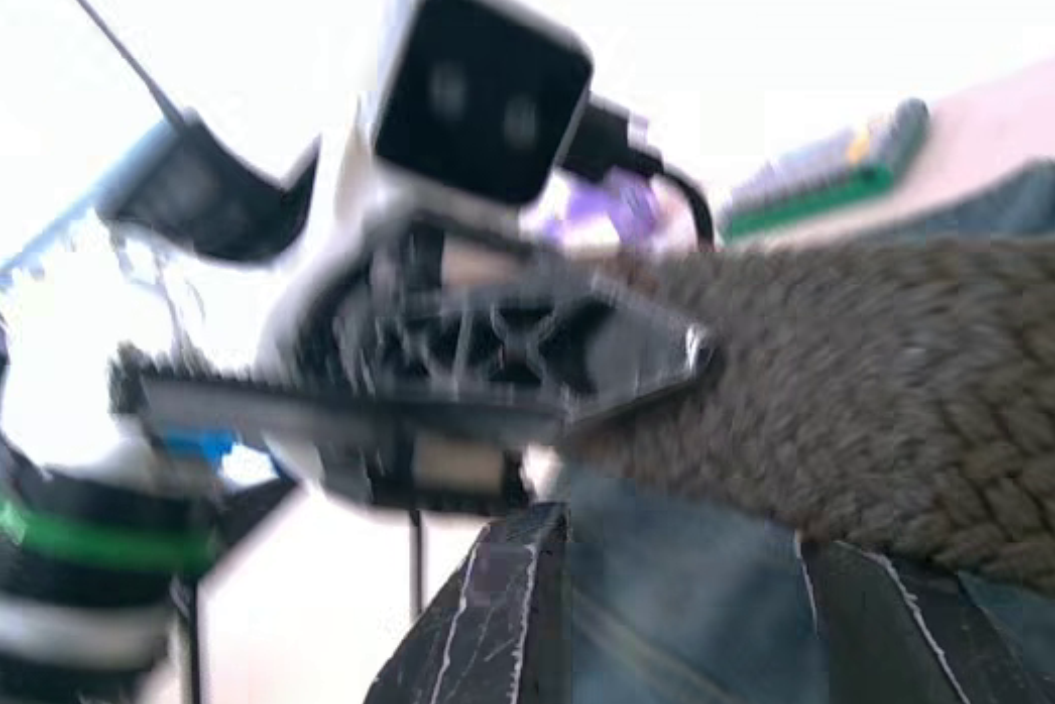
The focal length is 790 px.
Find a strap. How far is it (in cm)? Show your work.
Pixel: (999, 406)
Opposite edges: (918, 557), (952, 240)
Apparent size = sqrt((952 - 918)^2 + (557 - 240)^2) = 319 px
Physical size: about 3.3 cm
Depth = focal length * physical size / apparent size = 790 * 3.3 / 319 = 8.2 cm
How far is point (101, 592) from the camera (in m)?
0.225
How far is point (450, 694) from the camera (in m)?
0.063
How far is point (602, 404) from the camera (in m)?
0.105
